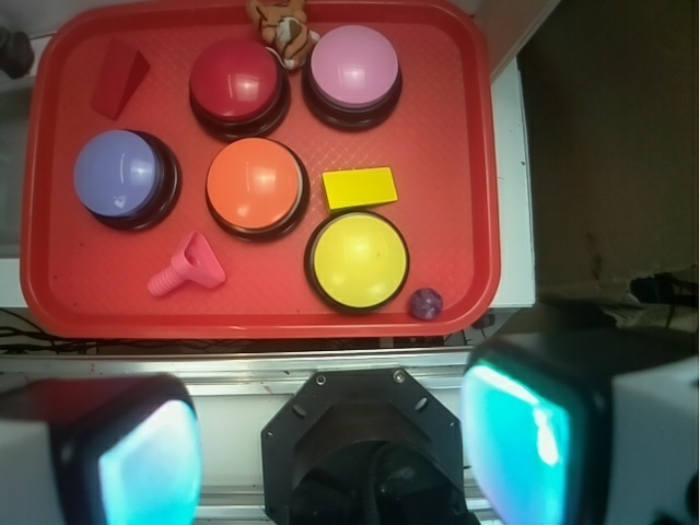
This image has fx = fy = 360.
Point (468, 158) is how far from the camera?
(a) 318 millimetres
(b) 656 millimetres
(a) 318 millimetres
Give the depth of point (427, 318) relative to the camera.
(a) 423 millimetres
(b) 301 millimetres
(b) 301 millimetres
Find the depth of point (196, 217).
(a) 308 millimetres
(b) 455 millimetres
(a) 308 millimetres
